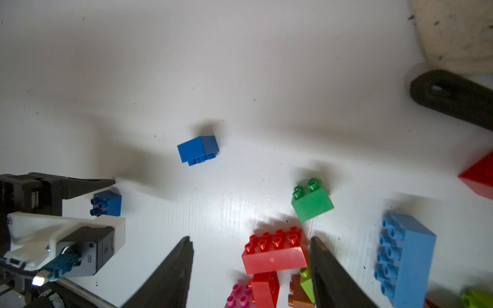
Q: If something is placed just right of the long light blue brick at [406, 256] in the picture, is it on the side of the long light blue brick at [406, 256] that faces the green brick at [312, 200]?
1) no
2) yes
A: 1)
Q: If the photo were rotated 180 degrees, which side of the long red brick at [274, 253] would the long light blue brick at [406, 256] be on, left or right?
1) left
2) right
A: 1)
